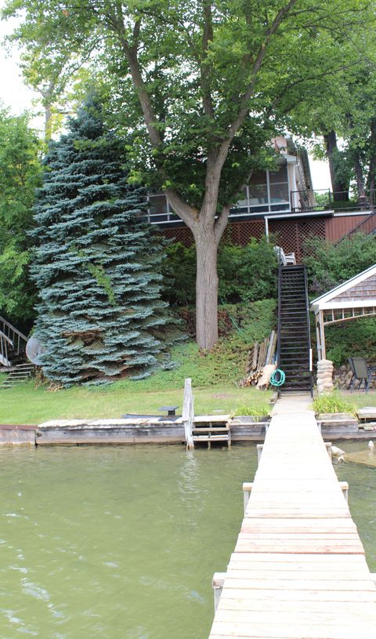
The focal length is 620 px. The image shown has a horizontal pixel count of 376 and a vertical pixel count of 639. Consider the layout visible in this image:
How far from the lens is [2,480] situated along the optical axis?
11859mm

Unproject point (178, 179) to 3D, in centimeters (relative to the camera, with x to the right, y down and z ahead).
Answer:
(-33, -510, 2261)

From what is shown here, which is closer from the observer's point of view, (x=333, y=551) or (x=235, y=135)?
(x=333, y=551)

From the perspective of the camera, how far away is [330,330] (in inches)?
850

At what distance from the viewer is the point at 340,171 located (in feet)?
117

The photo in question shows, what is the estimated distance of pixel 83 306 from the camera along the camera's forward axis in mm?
21547

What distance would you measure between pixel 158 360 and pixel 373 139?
20.3 metres

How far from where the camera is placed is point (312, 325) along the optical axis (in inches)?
890

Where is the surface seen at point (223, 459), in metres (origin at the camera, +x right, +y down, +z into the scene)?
(0.73, 2.87, 12.64)

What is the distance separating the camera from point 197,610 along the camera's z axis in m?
6.25

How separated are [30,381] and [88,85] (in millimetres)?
11216

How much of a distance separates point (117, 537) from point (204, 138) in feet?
52.6

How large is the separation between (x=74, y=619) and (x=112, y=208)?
17432mm

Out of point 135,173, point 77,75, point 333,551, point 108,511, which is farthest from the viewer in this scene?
point 77,75

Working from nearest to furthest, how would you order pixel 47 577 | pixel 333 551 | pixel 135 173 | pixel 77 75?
1. pixel 333 551
2. pixel 47 577
3. pixel 135 173
4. pixel 77 75

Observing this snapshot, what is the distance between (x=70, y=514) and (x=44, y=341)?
1314 cm

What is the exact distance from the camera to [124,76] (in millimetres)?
23375

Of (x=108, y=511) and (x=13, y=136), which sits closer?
(x=108, y=511)

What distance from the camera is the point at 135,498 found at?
10258mm

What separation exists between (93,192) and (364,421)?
42.2 feet

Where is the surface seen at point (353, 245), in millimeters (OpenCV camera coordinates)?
(6550, -2911, 24453)

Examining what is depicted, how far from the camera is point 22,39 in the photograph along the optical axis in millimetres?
21141

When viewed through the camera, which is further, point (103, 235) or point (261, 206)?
point (261, 206)
